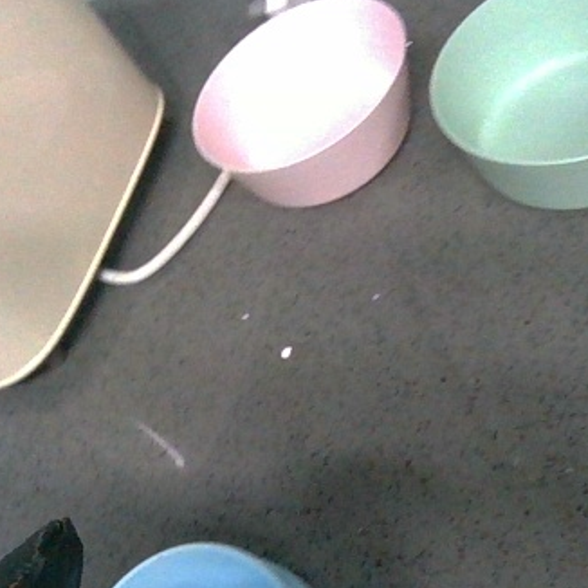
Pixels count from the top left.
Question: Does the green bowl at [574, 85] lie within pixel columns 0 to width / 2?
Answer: No.

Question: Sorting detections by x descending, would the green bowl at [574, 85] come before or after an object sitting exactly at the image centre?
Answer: Before.

